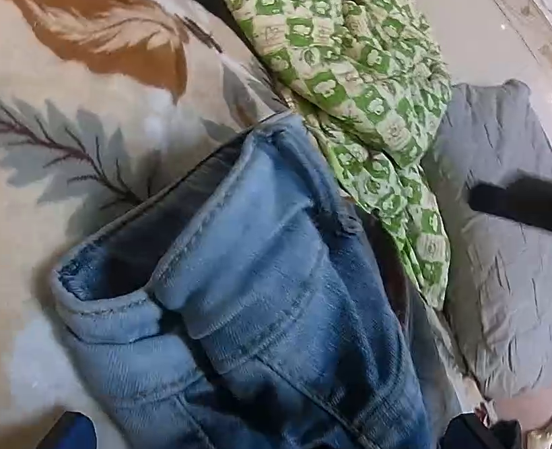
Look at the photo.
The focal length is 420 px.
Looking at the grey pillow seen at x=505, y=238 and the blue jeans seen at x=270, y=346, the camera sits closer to the blue jeans.
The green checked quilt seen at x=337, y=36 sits 52.0 cm from the camera.
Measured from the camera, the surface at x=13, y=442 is 8.9 cm away.
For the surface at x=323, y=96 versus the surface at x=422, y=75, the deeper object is the surface at x=422, y=75.
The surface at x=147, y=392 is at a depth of 11.7 cm.
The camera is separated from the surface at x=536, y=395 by 70.7 cm.
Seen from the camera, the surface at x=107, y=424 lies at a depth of 11.4 cm.
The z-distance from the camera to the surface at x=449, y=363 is 54.0 cm.
